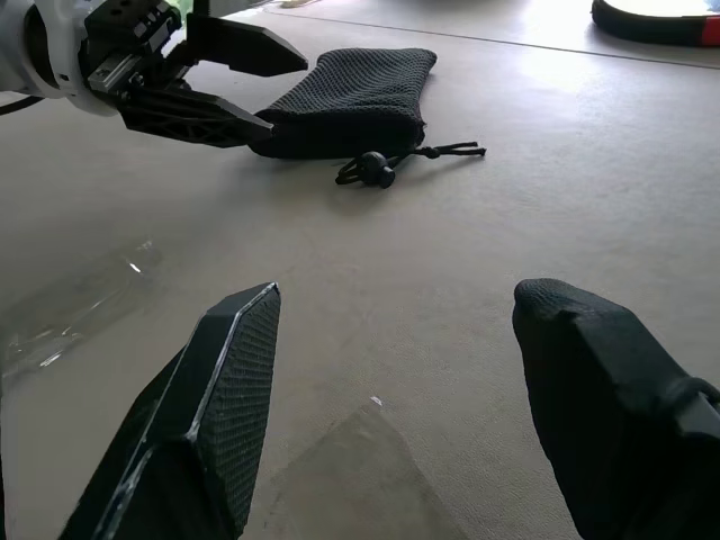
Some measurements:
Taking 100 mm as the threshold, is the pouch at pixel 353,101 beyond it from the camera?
Yes.
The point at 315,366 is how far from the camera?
Roughly 161 mm.
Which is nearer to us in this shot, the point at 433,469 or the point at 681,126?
That's the point at 433,469.
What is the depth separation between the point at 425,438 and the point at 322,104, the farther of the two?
Roughly 154 mm.
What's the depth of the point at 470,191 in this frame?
Roughly 221 mm.
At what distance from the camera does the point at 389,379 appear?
Maybe 151 mm.
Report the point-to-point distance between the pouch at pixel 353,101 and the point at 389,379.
191 mm
